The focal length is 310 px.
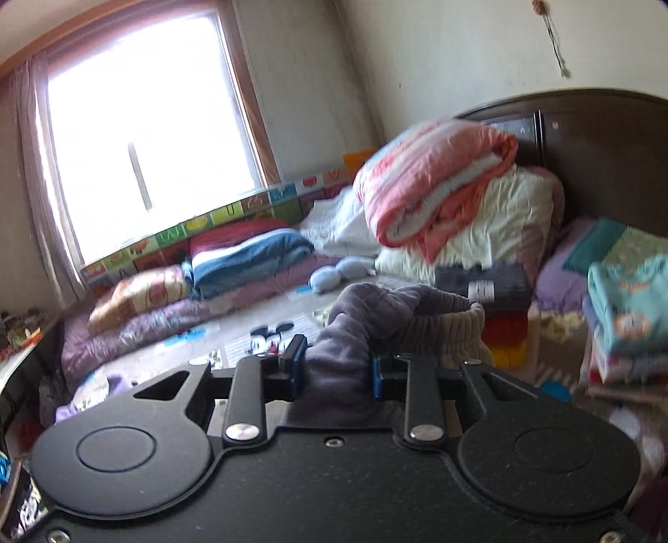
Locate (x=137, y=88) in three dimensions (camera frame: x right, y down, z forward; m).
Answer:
(-1.181, -1.078, 1.340)

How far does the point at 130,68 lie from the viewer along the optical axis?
4.191 ft

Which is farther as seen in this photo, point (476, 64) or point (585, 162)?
point (476, 64)

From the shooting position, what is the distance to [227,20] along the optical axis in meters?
1.367

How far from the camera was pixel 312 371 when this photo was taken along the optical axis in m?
0.119

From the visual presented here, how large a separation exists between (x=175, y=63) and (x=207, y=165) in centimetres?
72.5

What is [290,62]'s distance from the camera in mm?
1597

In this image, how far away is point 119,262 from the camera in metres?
1.399

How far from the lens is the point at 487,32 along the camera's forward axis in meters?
0.893

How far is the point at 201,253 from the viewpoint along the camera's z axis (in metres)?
1.392

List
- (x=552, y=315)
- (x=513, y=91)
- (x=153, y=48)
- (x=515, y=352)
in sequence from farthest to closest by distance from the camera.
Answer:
(x=153, y=48)
(x=513, y=91)
(x=552, y=315)
(x=515, y=352)

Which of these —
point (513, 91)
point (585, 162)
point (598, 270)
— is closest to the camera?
point (598, 270)

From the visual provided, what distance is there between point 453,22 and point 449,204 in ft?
3.049

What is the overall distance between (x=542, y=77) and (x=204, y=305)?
1624 millimetres

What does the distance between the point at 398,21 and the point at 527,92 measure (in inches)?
33.65

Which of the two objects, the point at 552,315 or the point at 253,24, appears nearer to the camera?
the point at 552,315

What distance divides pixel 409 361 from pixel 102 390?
4.022 feet

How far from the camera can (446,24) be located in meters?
1.038

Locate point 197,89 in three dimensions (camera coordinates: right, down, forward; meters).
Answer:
(-0.829, -1.077, 1.503)

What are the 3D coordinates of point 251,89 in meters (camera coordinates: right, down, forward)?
(-0.495, -1.053, 1.552)

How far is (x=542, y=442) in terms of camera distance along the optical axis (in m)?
0.049

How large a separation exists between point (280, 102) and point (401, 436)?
191.9 centimetres

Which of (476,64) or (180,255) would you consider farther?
(180,255)
